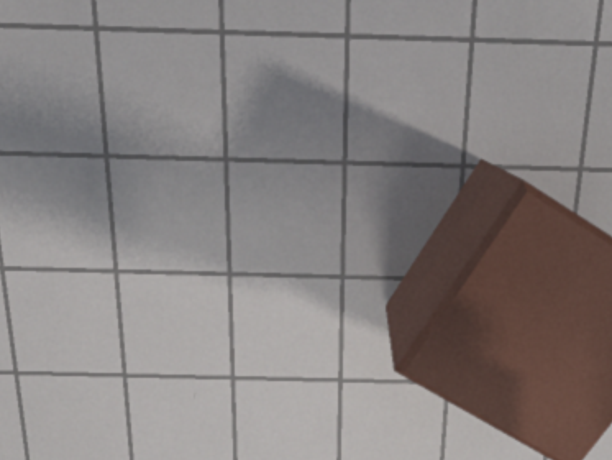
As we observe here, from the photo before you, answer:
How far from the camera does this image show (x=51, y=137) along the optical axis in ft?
0.48

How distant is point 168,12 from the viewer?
13.9cm

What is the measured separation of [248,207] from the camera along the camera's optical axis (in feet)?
0.48

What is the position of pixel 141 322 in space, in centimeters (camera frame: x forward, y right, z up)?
(15.4, -3.9, -2.2)

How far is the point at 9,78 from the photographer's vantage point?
0.14m

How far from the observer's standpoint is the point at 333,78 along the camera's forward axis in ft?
0.46

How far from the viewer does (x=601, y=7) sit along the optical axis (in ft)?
0.43

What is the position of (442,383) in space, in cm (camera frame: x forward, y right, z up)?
(10.9, 2.4, -2.7)

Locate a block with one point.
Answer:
(534, 316)

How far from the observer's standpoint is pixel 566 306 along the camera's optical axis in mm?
105

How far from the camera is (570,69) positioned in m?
0.14
